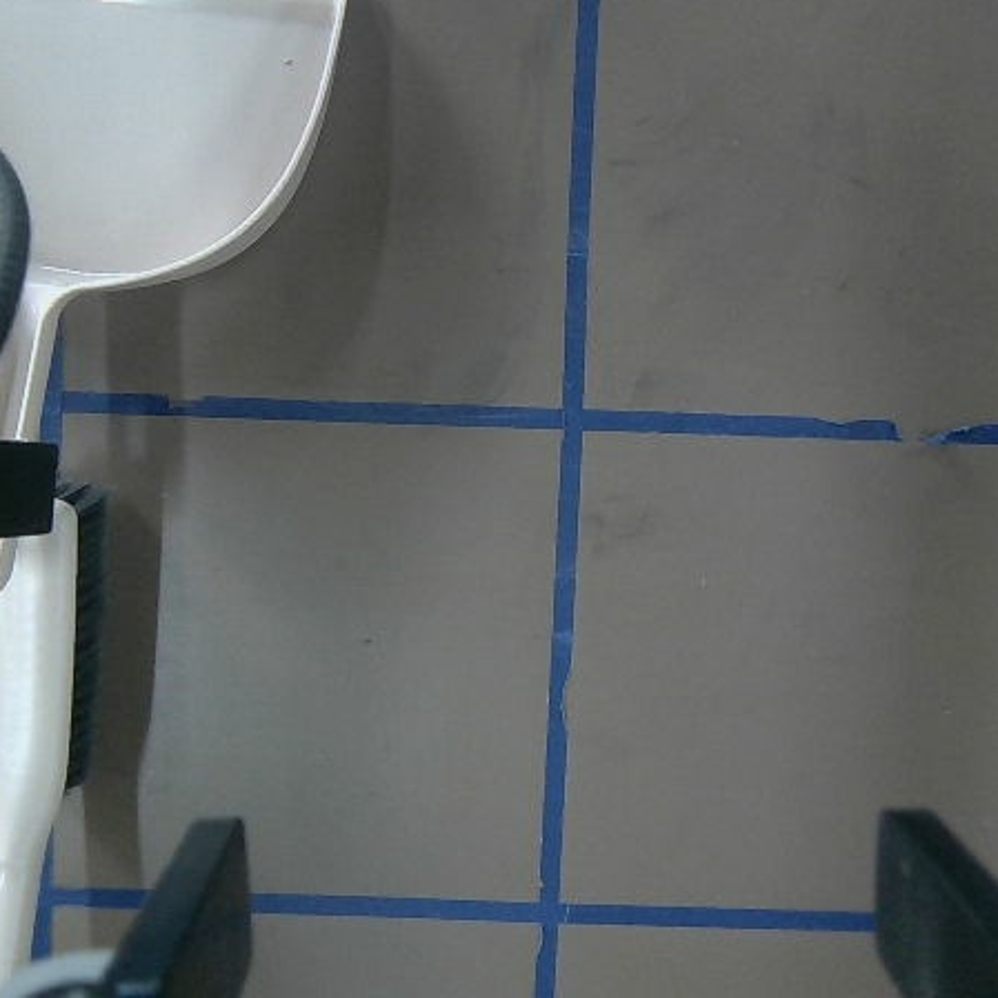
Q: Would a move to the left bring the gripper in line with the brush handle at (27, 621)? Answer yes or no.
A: yes
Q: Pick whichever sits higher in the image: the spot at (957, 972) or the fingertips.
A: the fingertips
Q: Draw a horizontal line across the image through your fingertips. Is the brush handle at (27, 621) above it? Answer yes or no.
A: yes
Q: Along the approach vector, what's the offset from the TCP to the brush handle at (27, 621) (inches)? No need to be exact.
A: 11 in
